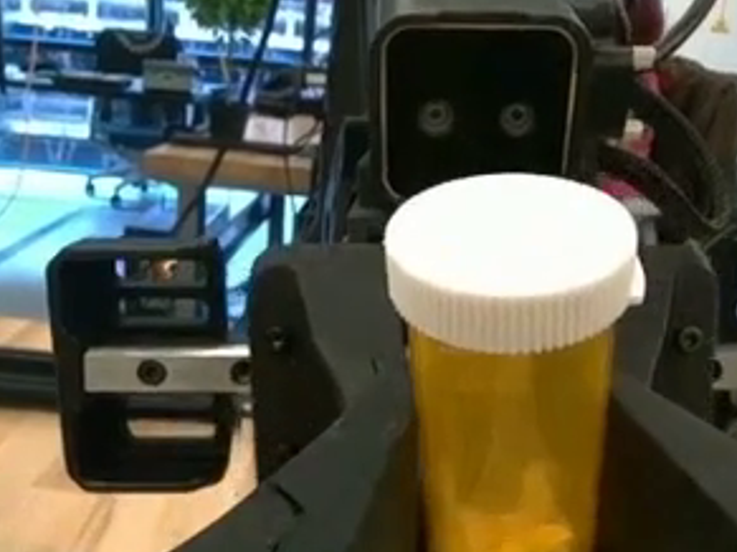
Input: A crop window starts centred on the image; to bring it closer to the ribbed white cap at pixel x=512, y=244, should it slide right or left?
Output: right
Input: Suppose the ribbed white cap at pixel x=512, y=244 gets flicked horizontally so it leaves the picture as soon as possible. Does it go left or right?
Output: right
